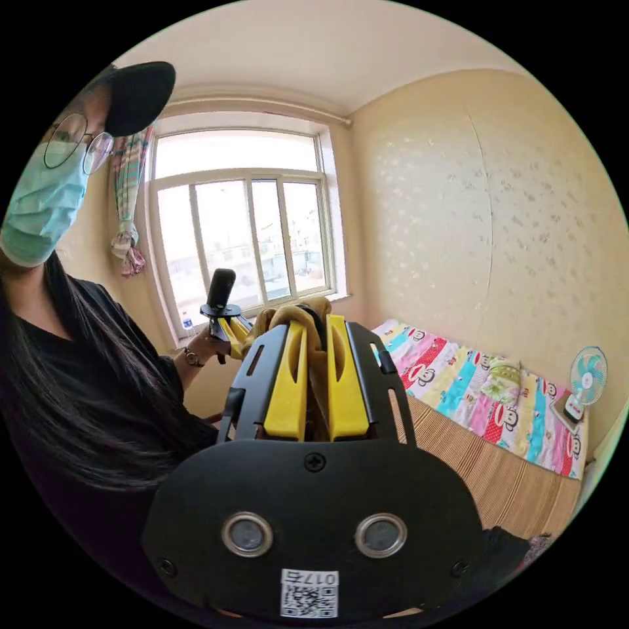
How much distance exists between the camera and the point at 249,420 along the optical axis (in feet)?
0.201

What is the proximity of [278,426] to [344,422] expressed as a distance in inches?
0.96

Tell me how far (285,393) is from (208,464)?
1.58 inches

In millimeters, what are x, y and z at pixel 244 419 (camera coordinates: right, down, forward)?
(-26, 37, 61)

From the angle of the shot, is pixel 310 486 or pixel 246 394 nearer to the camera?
pixel 310 486

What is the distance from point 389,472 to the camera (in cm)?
4.0

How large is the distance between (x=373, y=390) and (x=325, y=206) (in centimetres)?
209.4

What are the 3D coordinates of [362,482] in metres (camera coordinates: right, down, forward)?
(0.014, 0.045, 0.039)

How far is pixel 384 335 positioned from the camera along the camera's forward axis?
58.52 inches

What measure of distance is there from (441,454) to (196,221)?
2.105 meters

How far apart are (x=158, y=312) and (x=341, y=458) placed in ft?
5.242

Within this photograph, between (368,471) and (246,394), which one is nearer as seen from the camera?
(368,471)

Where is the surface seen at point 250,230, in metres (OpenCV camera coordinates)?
(-0.553, -0.809, 1.458)

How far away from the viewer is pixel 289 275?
69.46 inches

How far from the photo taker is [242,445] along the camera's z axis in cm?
4.8

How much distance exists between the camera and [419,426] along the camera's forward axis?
0.658m

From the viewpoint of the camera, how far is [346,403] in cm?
6.8

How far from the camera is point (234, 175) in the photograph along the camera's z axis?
1214 millimetres

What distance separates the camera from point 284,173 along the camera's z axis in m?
1.405

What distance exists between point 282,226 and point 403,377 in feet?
5.297
